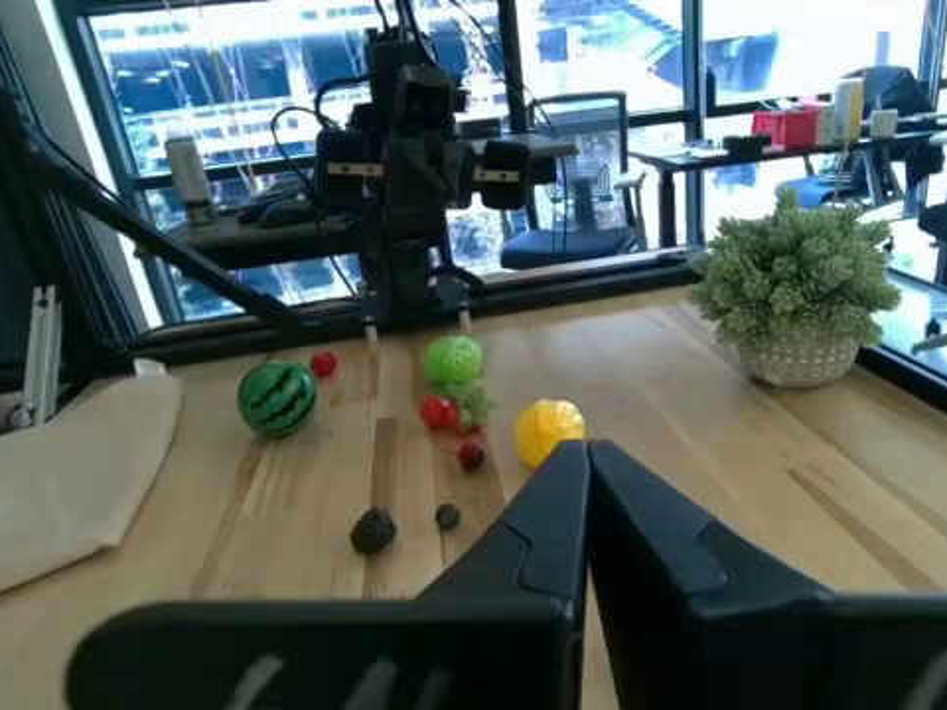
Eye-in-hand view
the ball near [279, 385] width (real) - 5.9 centimetres.
lens-to-small round red toy tomato near [328, 363] distance - 64.3 centimetres.
